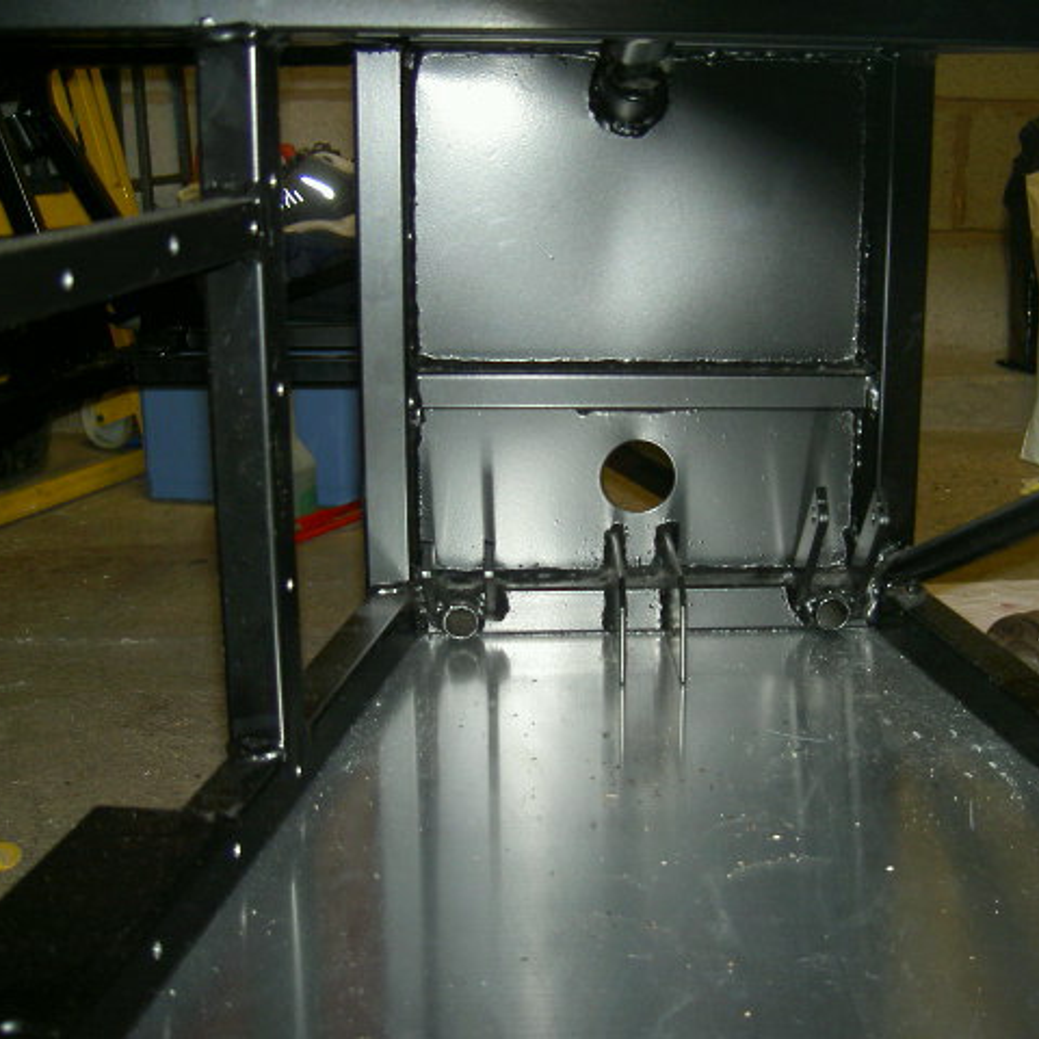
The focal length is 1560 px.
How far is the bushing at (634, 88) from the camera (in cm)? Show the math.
Opposite edges: (629, 39), (628, 137)
Physical span ≈ 5.1 cm
Span in pixels = sqrt((629 - 628)^2 + (137 - 39)^2) = 98 px
Depth = focal length * physical span / span in pixels = 1560 * 5.1 / 98 = 81.2 cm
